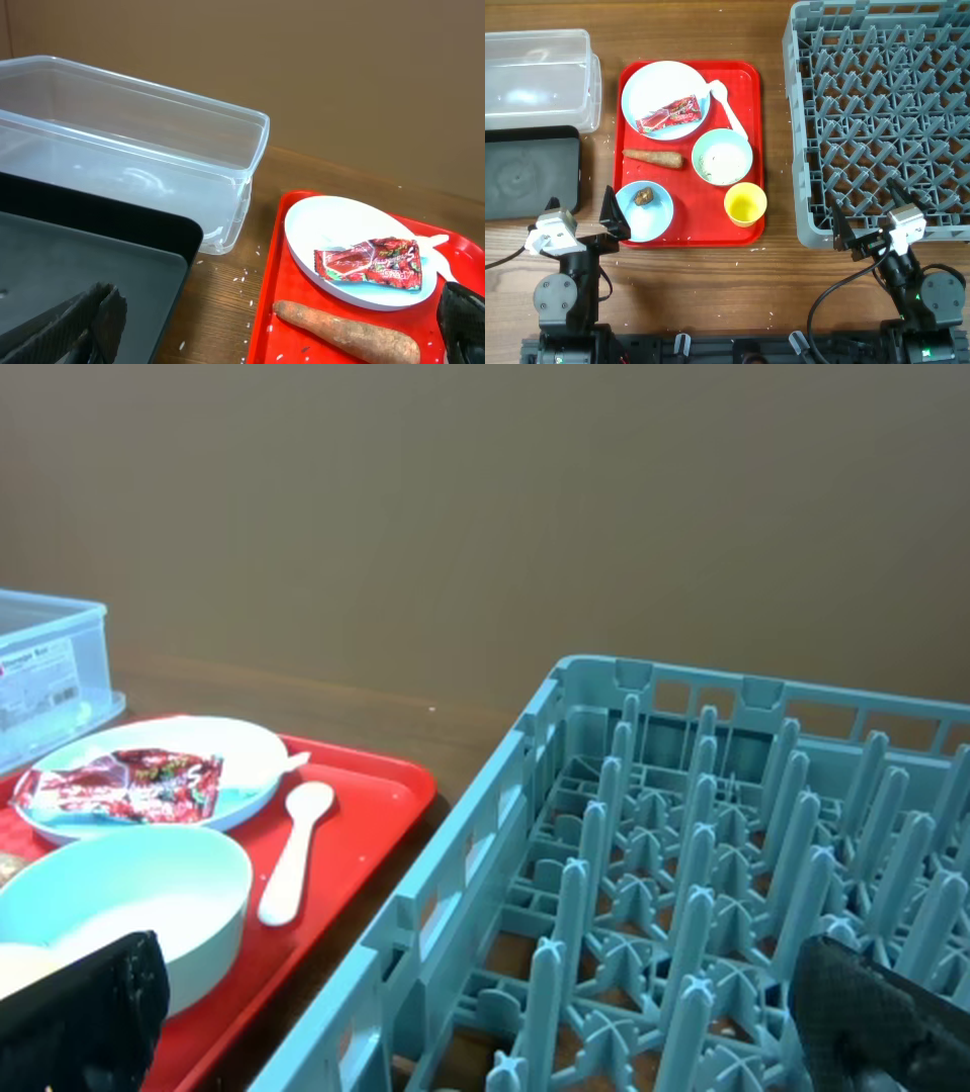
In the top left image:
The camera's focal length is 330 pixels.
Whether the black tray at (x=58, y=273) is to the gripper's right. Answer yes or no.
no
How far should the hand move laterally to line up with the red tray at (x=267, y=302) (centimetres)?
1.2 cm to the left
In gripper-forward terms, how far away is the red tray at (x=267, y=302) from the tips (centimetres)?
14.7 cm
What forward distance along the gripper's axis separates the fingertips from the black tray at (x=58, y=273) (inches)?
5.6 in
